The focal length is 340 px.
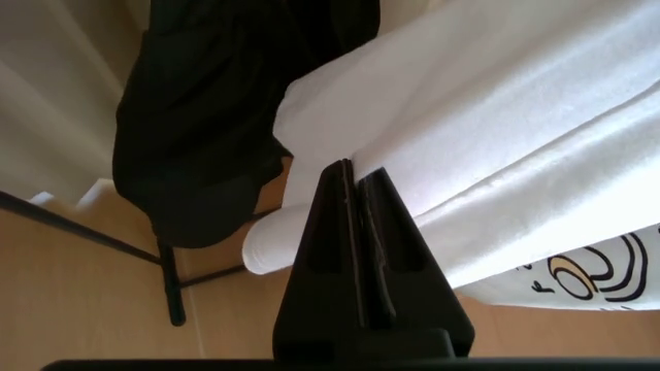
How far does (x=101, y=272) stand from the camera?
3.780ft

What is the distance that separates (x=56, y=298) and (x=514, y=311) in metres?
1.579

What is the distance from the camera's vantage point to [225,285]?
3.814 ft

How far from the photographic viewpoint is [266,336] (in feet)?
3.641

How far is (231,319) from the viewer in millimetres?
1123

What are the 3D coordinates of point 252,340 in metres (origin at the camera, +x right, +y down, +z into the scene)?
(-0.252, 0.521, 1.106)

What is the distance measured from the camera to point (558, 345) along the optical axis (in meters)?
1.161

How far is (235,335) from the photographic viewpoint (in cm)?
110.7

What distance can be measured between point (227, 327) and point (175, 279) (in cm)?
24.2

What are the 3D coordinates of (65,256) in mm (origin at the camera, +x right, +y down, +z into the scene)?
(-916, 253, 1155)

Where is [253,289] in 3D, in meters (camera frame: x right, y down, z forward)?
(-0.261, 0.367, 1.165)

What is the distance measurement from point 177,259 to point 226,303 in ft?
0.783

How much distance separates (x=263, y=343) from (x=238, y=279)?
0.229 m

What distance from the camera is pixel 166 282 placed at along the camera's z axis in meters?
1.137

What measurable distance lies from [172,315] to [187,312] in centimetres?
4.5

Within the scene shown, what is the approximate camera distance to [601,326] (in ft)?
3.914

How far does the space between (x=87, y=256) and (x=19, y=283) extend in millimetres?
208

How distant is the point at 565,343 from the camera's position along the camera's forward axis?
1.163 metres
